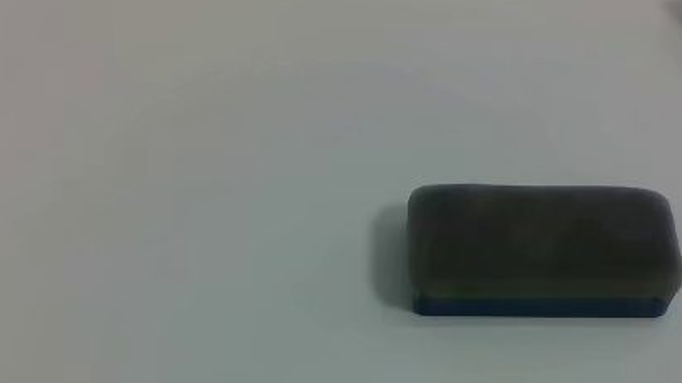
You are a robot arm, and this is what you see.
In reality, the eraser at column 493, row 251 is 5.5 cm wide.
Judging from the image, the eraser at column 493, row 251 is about 11.1 cm long.
